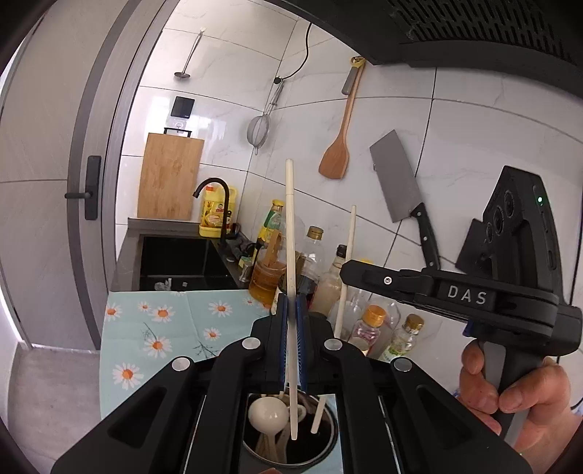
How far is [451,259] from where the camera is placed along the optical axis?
316 mm

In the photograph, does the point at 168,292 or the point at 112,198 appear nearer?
the point at 168,292

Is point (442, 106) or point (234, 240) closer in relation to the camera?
point (442, 106)

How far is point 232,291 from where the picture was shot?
636 mm

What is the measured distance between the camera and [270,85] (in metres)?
0.865

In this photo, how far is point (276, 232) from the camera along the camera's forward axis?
1.871 feet

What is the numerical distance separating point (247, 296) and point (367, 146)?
1.675 ft

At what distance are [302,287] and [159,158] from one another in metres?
0.758

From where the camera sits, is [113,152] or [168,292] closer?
[168,292]

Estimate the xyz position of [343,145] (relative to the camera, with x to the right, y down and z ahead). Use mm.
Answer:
(127, -246, 516)

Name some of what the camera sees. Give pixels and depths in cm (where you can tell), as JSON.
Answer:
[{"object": "wooden spatula", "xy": [336, 145], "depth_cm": 53.2}, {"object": "dark round utensil holder", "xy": [328, 442]}, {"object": "cream chopstick", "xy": [289, 233]}, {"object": "cleaver", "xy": [400, 182], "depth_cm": 38.6}]

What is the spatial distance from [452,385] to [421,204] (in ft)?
1.126

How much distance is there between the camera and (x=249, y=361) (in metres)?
0.073

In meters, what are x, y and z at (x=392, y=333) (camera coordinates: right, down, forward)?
(0.180, 0.162, 0.358)

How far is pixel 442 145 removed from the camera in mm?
320

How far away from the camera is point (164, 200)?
0.831 m

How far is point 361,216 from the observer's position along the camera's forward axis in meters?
0.485

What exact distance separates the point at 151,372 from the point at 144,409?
37.2 cm
